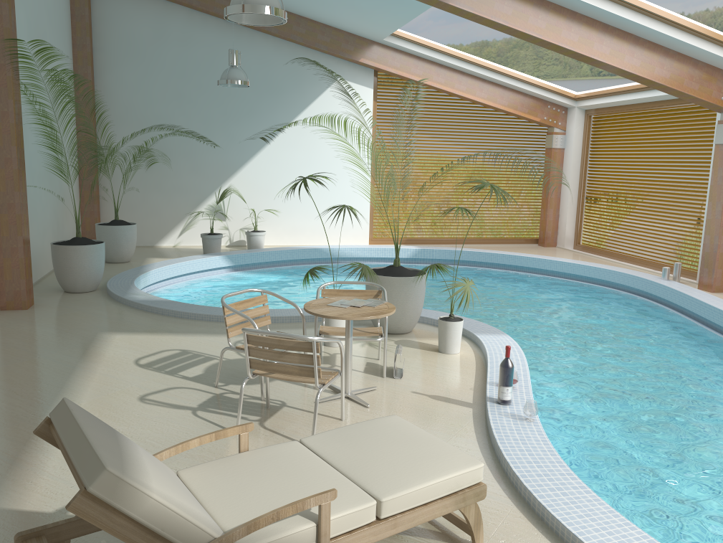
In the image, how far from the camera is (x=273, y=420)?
4466 mm

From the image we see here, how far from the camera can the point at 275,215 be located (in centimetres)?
1314

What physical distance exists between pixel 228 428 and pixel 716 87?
348 inches

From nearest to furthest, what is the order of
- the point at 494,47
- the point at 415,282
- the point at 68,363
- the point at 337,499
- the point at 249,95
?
the point at 337,499 < the point at 68,363 < the point at 415,282 < the point at 249,95 < the point at 494,47

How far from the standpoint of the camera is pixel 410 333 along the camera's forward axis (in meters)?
6.84

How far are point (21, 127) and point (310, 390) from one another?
4853mm

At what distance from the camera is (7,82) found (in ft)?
22.8

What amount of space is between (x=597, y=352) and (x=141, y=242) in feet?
29.6

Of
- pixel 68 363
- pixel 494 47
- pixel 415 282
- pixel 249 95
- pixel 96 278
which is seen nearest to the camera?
pixel 68 363

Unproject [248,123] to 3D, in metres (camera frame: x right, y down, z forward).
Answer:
(-2.26, -2.95, 12.69)

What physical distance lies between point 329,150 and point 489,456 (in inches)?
392

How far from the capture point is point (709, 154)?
10.6 meters

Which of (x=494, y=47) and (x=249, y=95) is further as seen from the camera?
(x=494, y=47)

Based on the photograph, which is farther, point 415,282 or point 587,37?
point 587,37

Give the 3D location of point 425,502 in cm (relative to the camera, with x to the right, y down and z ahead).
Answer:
(28, 101, 279)

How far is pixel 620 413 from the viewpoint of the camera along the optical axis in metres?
5.45

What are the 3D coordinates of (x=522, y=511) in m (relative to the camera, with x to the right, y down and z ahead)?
(0.86, 1.28, 3.39)

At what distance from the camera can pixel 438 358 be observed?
599cm

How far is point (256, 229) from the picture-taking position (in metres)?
12.6

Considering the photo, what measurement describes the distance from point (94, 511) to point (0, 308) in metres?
6.30

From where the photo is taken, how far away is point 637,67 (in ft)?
28.3

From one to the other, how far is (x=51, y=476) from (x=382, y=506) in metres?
2.09

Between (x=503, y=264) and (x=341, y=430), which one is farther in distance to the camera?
(x=503, y=264)
